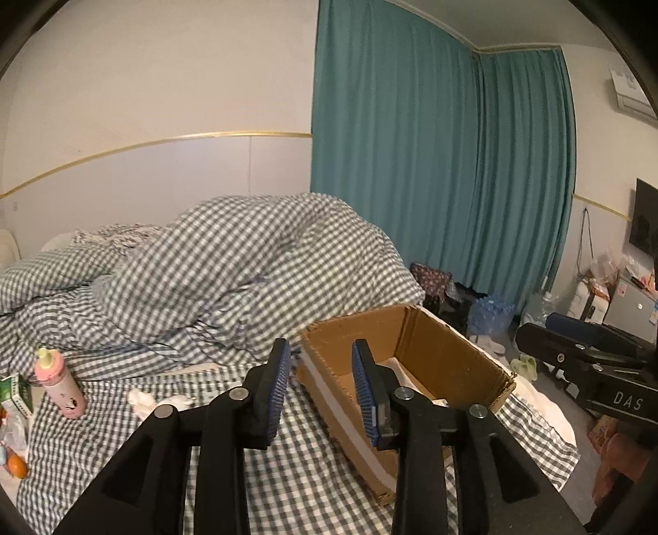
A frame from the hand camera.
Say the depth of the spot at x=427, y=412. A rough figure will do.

73 mm

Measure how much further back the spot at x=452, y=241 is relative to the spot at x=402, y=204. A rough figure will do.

314 mm

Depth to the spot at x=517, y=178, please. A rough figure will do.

1475 mm

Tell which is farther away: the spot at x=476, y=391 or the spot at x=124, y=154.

the spot at x=124, y=154

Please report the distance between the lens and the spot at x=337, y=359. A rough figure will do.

463 mm

